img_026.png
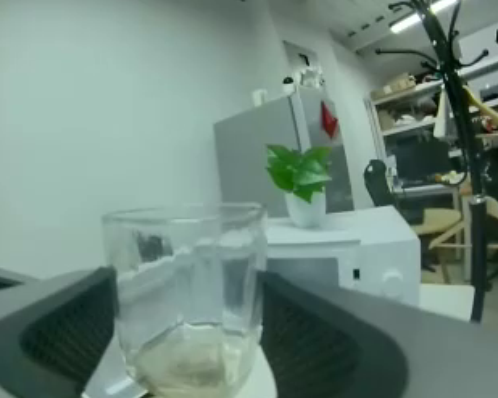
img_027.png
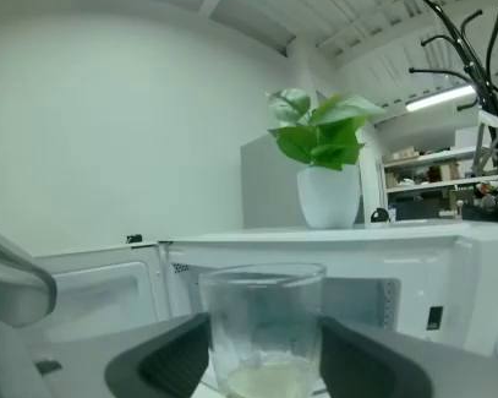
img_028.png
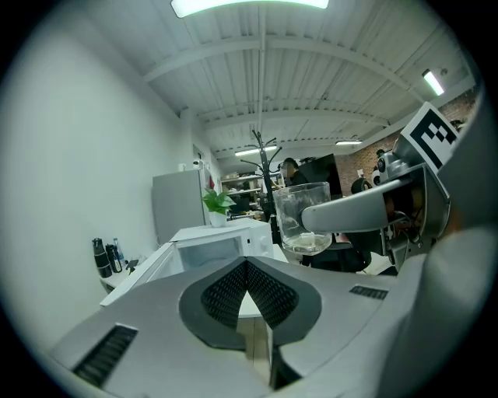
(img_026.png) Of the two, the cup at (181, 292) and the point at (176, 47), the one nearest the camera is the cup at (181, 292).
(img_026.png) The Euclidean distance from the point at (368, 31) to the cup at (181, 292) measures 4.013 m.
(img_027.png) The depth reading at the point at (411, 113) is 2.456 m.
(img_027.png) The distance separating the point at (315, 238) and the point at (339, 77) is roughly 2.394 m.
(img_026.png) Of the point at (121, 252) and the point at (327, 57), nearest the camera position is the point at (121, 252).
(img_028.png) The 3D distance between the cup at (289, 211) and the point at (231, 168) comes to 4.081 m.
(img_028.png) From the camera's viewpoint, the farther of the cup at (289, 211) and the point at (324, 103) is the point at (324, 103).
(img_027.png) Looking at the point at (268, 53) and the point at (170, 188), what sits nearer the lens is the point at (170, 188).
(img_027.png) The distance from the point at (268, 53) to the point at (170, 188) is 1.550 m.
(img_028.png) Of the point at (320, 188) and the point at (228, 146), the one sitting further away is the point at (228, 146).
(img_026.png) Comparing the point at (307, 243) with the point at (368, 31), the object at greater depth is the point at (368, 31).
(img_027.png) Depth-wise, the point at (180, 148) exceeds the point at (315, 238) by 0.827 m.
